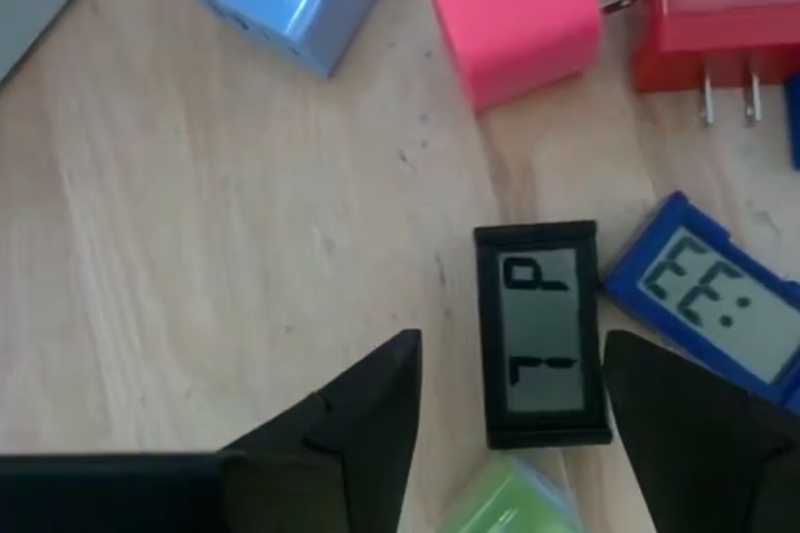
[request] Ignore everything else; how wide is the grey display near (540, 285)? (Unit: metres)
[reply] 0.021 metres.
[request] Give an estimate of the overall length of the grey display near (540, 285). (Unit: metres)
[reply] 0.043 metres.
